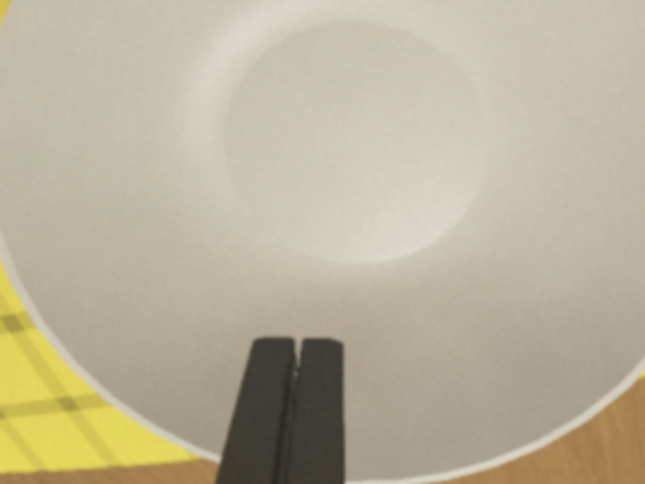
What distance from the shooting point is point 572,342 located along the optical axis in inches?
6.05

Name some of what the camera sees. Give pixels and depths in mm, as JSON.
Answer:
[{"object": "bowl", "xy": [357, 135], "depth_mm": 158}]

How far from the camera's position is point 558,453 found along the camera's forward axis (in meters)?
1.288

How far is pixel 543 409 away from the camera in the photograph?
155 millimetres

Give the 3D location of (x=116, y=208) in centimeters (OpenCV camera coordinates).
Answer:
(-5.2, -0.8, 15.7)

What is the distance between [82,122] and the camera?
139mm

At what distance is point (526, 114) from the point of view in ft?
0.488

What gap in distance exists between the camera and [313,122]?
157mm

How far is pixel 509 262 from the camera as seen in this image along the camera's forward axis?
0.167 meters

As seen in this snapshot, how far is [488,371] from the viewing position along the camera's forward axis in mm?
168

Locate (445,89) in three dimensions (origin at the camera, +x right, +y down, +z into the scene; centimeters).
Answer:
(2.9, -3.7, 14.9)
